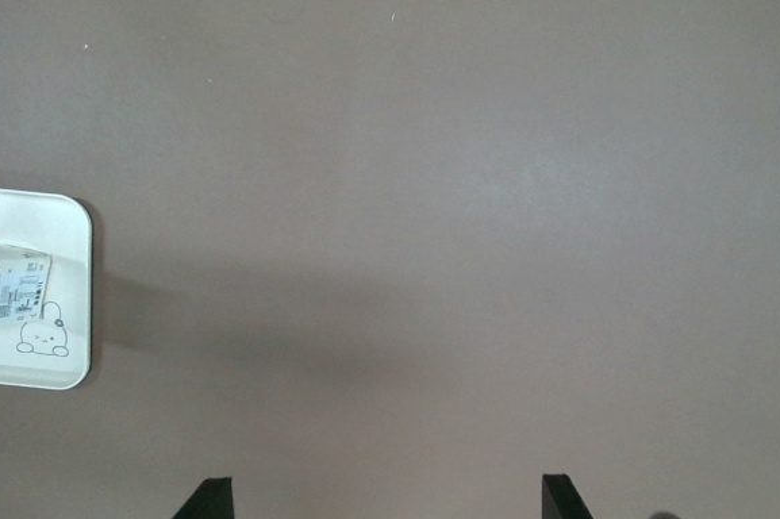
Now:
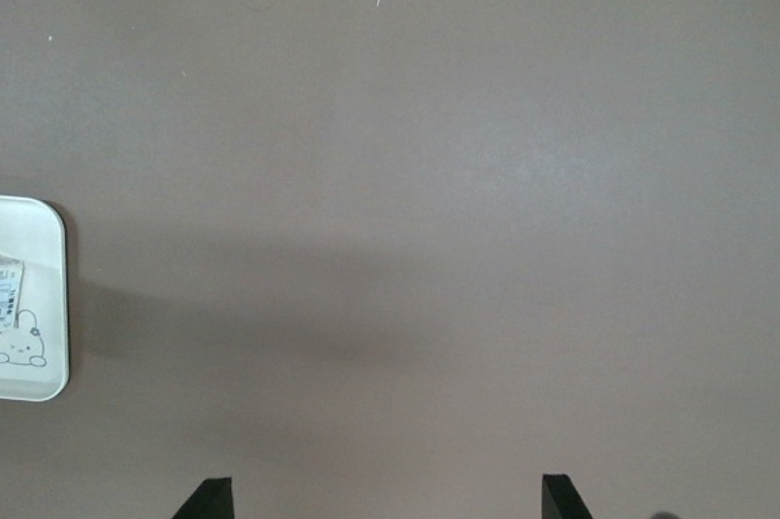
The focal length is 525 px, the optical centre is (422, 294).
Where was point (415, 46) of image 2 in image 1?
[427, 58]
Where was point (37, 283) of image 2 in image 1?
[63, 276]
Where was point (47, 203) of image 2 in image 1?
[77, 200]
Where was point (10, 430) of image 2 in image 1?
[30, 418]
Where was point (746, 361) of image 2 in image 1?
[739, 359]
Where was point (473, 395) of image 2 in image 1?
[478, 389]
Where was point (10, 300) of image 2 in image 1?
[37, 292]
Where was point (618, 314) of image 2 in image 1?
[616, 312]
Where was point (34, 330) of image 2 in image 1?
[58, 321]
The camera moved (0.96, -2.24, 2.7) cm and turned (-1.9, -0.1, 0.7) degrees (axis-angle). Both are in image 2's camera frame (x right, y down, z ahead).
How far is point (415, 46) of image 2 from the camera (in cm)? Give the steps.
Same point in image 1: (427, 58)
Lens distortion: small
Corrected for the turn = (427, 58) rotated by (1.9, 0.1, -0.7) degrees = (425, 37)
Disparity in x = 425 − 415 = 10 px
Pixels from centre = 425 − 422 = 3 px
Depth = (focal length × move right − pixels from centre × move ahead) ÷ disparity = (525 × 0.96 − 3 × 2.7) ÷ 10 = (504 − 8.1) ÷ 10 = 495.9 ÷ 10 = 49.6 cm
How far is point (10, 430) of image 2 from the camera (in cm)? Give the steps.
Same point in image 1: (30, 418)
Lens distortion: small
Corrected for the turn = (30, 418) rotated by (1.9, 0.1, -0.7) degrees = (36, 404)
Disparity in x = 36 − 10 = 26 px
Pixels from centre = 36 − 422 = -386 px
Depth = (focal length × move right − pixels from centre × move ahead) ÷ disparity = (525 × 0.96 − (-386) × 2.7) ÷ 26 = (504 − (-1042.2)) ÷ 26 = 1546.2 ÷ 26 = 59.5 cm
